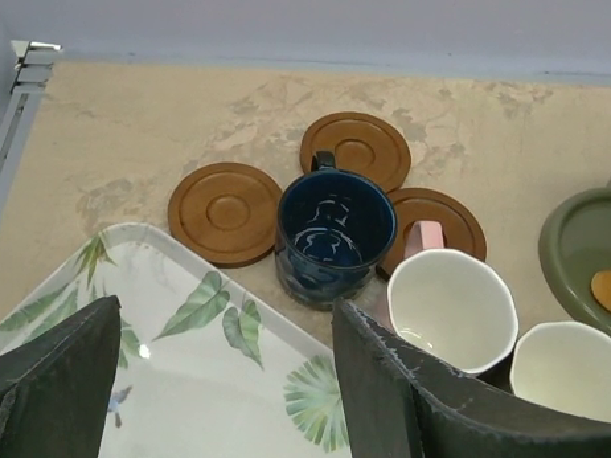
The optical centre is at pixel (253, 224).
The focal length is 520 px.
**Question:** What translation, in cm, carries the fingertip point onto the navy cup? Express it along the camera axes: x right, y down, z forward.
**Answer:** 7.9, -2.7, 28.3

